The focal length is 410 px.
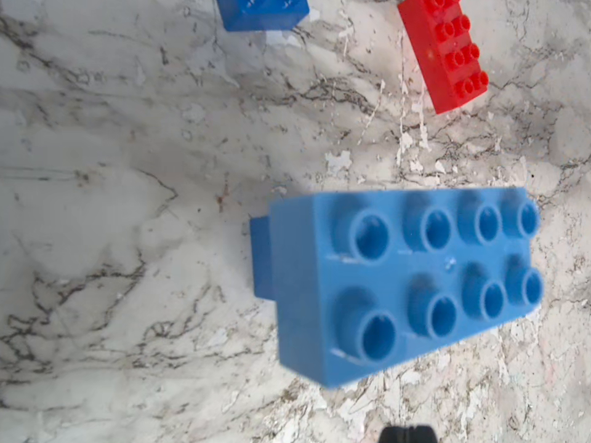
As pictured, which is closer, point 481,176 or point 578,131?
point 481,176

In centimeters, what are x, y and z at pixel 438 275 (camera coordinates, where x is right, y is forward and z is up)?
(3.0, 8.4, -1.1)

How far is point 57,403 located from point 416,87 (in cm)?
21.0

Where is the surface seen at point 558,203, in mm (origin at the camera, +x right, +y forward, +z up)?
(217, 303, 14)

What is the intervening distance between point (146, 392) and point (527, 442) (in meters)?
0.254

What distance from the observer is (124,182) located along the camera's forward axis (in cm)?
17.0

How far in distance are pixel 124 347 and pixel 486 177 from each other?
0.222 metres

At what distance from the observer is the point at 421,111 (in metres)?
0.238

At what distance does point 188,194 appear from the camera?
0.179 m

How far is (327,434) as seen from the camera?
20.1 centimetres

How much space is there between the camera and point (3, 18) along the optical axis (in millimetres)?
158

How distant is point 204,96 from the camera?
0.184m

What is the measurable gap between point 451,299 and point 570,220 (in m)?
0.309

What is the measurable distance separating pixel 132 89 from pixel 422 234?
0.134 metres

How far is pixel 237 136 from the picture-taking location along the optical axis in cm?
18.9

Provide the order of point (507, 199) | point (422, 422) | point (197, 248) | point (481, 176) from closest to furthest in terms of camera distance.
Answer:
1. point (507, 199)
2. point (197, 248)
3. point (422, 422)
4. point (481, 176)

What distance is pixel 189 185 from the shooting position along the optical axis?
0.589 ft

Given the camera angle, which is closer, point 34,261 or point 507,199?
point 507,199

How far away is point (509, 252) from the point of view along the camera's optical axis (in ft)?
0.312

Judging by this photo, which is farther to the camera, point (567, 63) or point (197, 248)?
point (567, 63)

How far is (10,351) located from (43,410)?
0.020m

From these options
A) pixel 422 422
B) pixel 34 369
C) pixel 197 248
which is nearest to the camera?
pixel 34 369

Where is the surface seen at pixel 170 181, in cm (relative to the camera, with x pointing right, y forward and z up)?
(-4.5, 17.6, 1.5)
